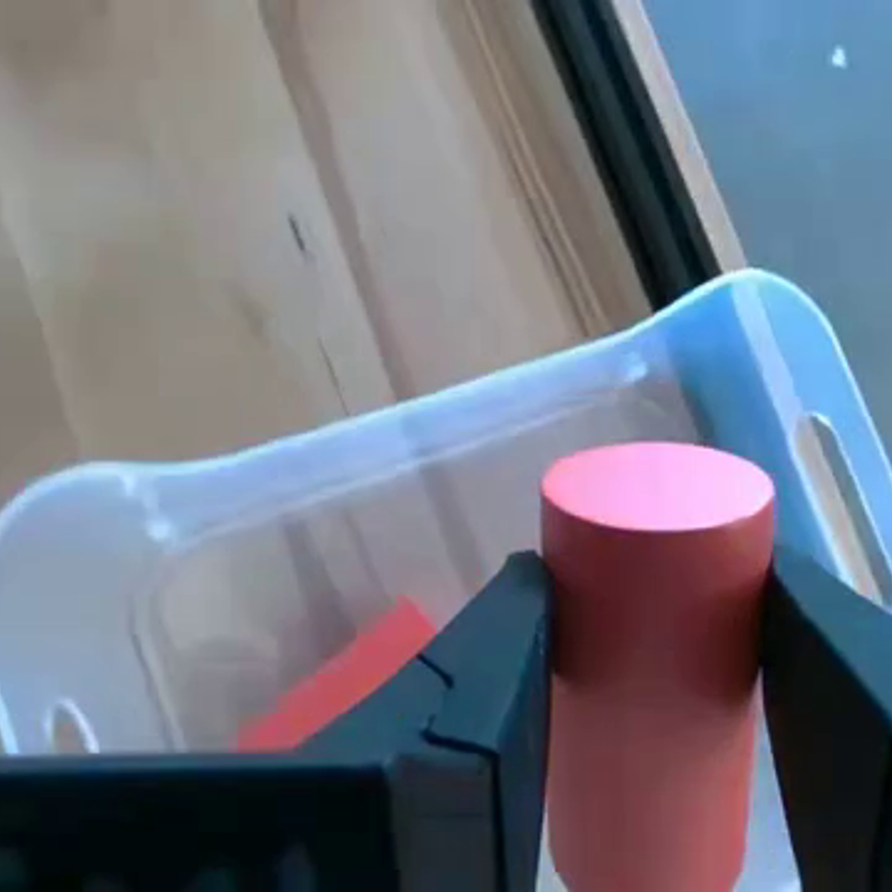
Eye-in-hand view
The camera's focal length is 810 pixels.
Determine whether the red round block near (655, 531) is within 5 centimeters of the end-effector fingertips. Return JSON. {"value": true}
